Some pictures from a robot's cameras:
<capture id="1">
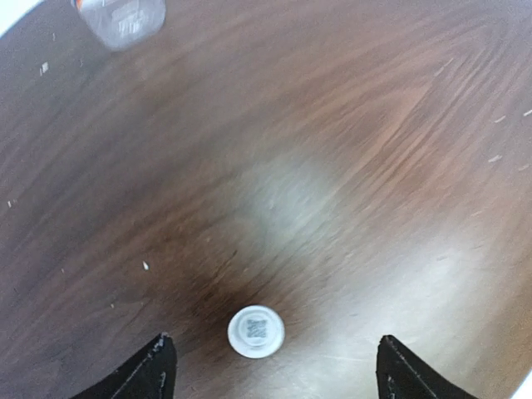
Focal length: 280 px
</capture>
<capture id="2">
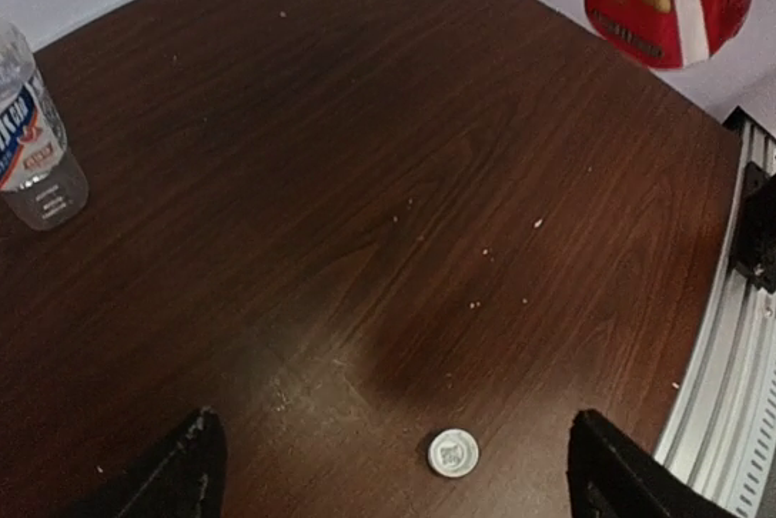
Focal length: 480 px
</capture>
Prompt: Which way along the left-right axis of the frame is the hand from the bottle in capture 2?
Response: Right.

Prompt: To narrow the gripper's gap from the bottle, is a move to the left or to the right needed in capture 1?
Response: Left.

